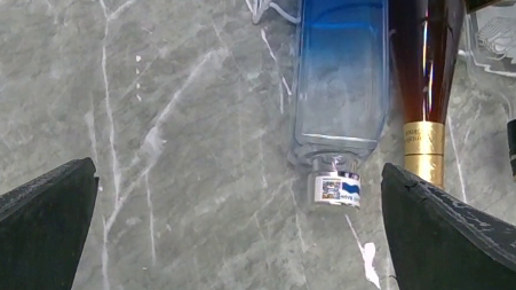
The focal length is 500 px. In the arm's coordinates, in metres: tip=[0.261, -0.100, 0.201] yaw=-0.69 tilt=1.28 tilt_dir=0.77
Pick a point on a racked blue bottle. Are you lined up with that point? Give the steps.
Racked blue bottle: pixel (344, 61)
Spot straight below the gripper: (151, 245)
Error right in the picture ≈ 0.105 m
Error up in the picture ≈ 0.113 m
Picture right, in the arm's axes = (cos(yaw), sin(yaw)) = (cos(-0.69), sin(-0.69)) = (0.771, -0.637)
Picture up, in the arm's axes = (-sin(yaw), cos(yaw)) = (0.637, 0.771)
Move = error right · picture right + error up · picture up = 0.105 · (0.771, -0.637) + 0.113 · (0.637, 0.771) = (0.153, 0.020) m
Goal = tip + move = (0.261, -0.100) + (0.153, 0.020) = (0.414, -0.080) m
Length of the move = √(0.153² + 0.020²) = 0.154 m
Lined up (within 0.02 m)? 0.154 ≥ 0.02, so no
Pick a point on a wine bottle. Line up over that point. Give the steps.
Wine bottle: pixel (428, 12)
Spot straight below the gripper: (151, 245)
Error right in the picture ≈ 0.190 m
Error up in the picture ≈ 0.177 m
Picture right, in the arm's axes = (cos(yaw), sin(yaw)) = (cos(-0.69), sin(-0.69)) = (0.771, -0.637)
Picture up, in the arm's axes = (-sin(yaw), cos(yaw)) = (0.637, 0.771)
Move = error right · picture right + error up · picture up = 0.190 · (0.771, -0.637) + 0.177 · (0.637, 0.771) = (0.259, 0.015) m
Goal = tip + move = (0.261, -0.100) + (0.259, 0.015) = (0.520, -0.085) m
Length of the move = √(0.259² + 0.015²) = 0.259 m
Lined up to begin with (within 0.02 m)? 0.259 ≥ 0.02, so no
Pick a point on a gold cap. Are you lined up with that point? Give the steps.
Gold cap: pixel (421, 132)
Spot straight below the gripper: (151, 245)
Error right in the picture ≈ 0.186 m
Error up in the picture ≈ 0.085 m
Picture right, in the arm's axes = (cos(yaw), sin(yaw)) = (cos(-0.69), sin(-0.69)) = (0.771, -0.637)
Picture up, in the arm's axes = (-sin(yaw), cos(yaw)) = (0.637, 0.771)
Move = error right · picture right + error up · picture up = 0.186 · (0.771, -0.637) + 0.085 · (0.637, 0.771) = (0.198, -0.053) m
Goal = tip + move = (0.261, -0.100) + (0.198, -0.053) = (0.459, -0.153) m
Length of the move = √(0.198² + (-0.053)²) = 0.205 m
Lined up (within 0.02 m)? 0.205 ≥ 0.02, so no
